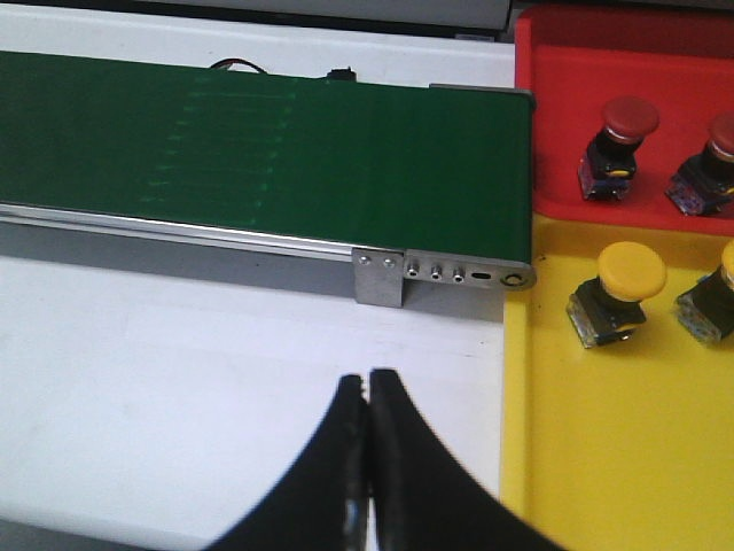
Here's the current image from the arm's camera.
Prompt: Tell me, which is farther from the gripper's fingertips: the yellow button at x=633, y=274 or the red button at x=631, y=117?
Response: red button

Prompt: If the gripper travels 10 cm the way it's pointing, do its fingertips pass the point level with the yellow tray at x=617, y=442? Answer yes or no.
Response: no

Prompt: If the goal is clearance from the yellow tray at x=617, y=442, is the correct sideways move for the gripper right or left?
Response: left

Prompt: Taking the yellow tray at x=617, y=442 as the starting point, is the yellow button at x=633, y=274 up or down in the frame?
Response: up

